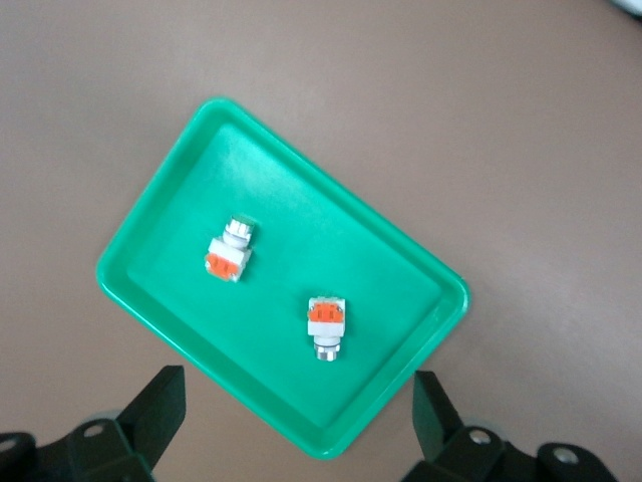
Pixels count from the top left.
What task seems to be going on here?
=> Picking small parts from a tray
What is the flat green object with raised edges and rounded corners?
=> It is a tray.
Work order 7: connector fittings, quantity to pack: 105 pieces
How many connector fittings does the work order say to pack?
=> The work order says to pack 105 pieces.
How far back from the lens is the green tray @ [391, 261]? Answer in a sentence.
=> In camera coordinates, the green tray @ [391, 261] has a depth of 41.0 cm.
Please compute the straight-line distance between pixel [230, 296] and pixel [107, 15]. Answer in a sentence.
=> The segment joining pixel [230, 296] and pixel [107, 15] has a length of 32.5 cm.
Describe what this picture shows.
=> Seen from above, a green rectangular tray holding two small white and orange parts with silvery ends sits on a plain brownish surface, with two black gripper fingers at the bottom edge.
Estimate the real-world distance between the green tray @ [391, 261] and pixel [203, 460]. Answer in a sentence.
=> The green tray @ [391, 261] and pixel [203, 460] sit about 32.8 cm from each other.
Need depth of pixel [203, 460] from the camera. Answer in a sentence.
=> The estimated depth of pixel [203, 460] from the camera is 46.3 cm.
